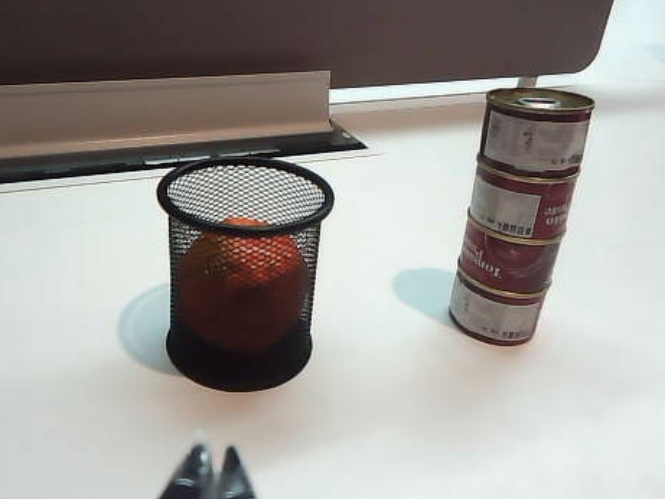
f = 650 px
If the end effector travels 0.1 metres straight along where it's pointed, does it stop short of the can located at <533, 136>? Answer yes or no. yes
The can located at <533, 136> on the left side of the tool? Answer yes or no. no
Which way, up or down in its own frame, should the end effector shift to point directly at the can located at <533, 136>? down
